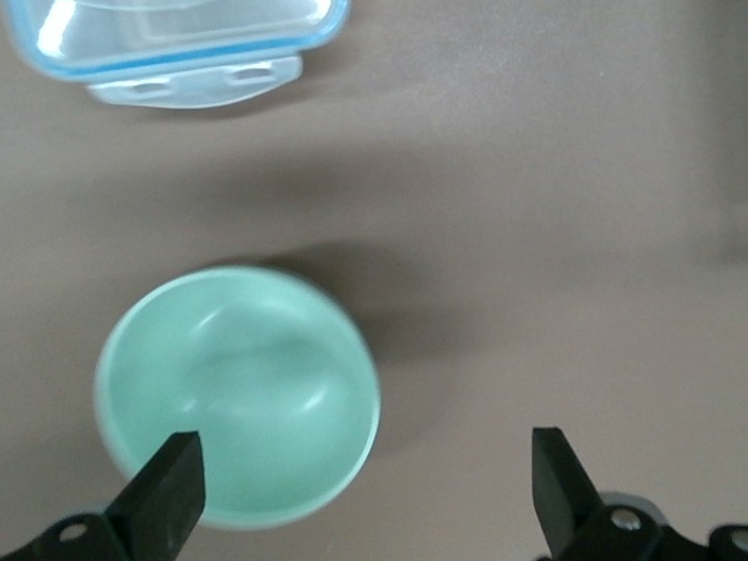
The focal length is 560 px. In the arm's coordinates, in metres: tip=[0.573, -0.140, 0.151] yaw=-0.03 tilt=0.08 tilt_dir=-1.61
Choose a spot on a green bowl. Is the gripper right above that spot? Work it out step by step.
Green bowl: pixel (242, 357)
Spot straight below the gripper: (382, 292)
Offset right in the picture: about -0.077 m
Offset up in the picture: about -0.034 m
Picture right, in the arm's axes = (cos(yaw), sin(yaw)) = (cos(-0.03), sin(-0.03)) = (1.000, -0.030)
Picture up, in the arm's axes = (-sin(yaw), cos(yaw)) = (0.030, 1.000)
Move = offset right * picture right + offset up * picture up = -0.077 * (1.000, -0.030) + (-0.034) * (0.030, 1.000) = (-0.078, -0.032) m
Goal = tip + move = (0.573, -0.140) + (-0.078, -0.032) = (0.495, -0.172) m
Distance to move = sqrt((-0.078)^2 + (-0.032)^2) = 0.084 m
Lined up (within 0.02 m)? 0.084 >= 0.02, so no
